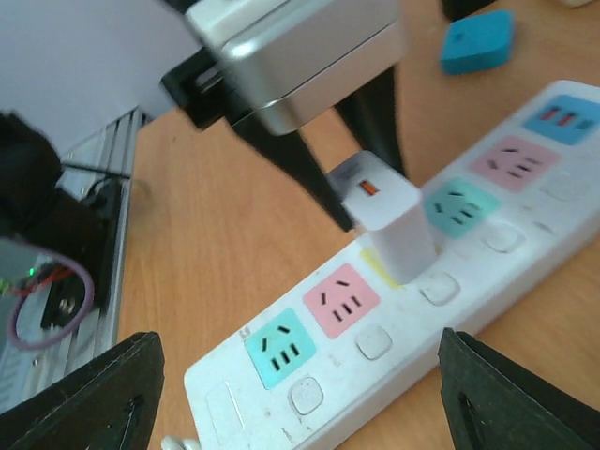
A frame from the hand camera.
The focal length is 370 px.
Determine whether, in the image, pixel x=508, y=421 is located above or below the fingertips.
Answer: below
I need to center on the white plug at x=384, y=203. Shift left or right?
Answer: right
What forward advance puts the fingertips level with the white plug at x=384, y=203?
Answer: 8.0 cm
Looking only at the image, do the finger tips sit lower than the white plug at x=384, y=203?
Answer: yes
